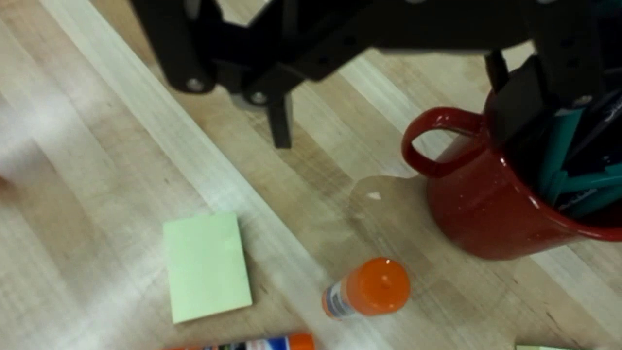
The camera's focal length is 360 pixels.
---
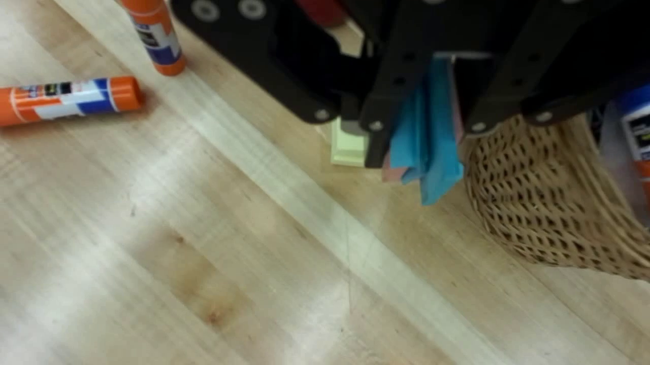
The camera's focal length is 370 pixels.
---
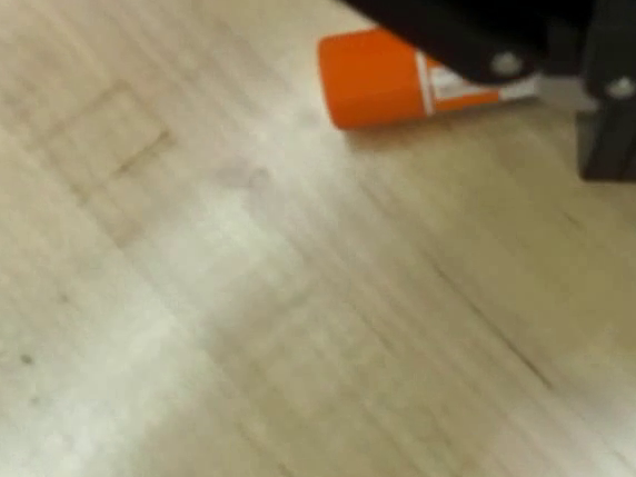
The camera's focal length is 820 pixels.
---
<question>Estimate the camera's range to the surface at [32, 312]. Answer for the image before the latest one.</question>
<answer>0.229 metres.</answer>
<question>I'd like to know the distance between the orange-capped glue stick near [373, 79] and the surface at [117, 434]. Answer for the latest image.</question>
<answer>0.088 metres.</answer>
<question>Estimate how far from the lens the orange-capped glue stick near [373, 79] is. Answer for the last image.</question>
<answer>0.159 metres.</answer>
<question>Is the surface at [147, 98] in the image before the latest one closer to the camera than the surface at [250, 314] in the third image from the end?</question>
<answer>No.</answer>
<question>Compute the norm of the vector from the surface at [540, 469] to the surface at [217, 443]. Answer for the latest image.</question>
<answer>0.065 metres.</answer>
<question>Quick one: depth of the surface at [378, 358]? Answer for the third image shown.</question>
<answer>0.166 metres.</answer>
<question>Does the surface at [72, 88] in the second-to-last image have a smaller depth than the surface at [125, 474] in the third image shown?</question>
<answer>No.</answer>
